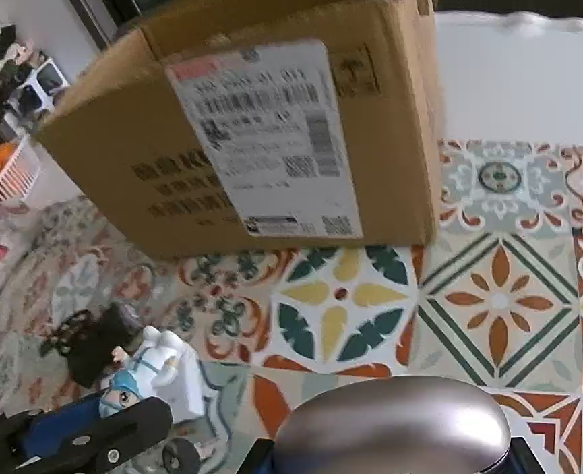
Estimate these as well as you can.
<question>Please identify which of the spot at [234, 19] and the spot at [390, 406] is nearest the camera.</question>
<answer>the spot at [390, 406]</answer>
<question>Would you say the spot at [335, 222] sits under 50 centimetres away from the camera? Reply YES or NO.</question>
<answer>YES</answer>
<question>the depth at the spot at [261, 108]? Roughly is fine. Spell it out.</question>
<answer>nineteen centimetres</answer>
<question>How far back from the lens is the spot at [232, 297]? Roughly is fine. Spell it out.</question>
<answer>twenty-eight centimetres</answer>
<question>Measure the straight-line distance from the spot at [323, 465] to the spot at [234, 19]. Roughly is fine. Spell it out.</question>
<answer>thirty-two centimetres</answer>
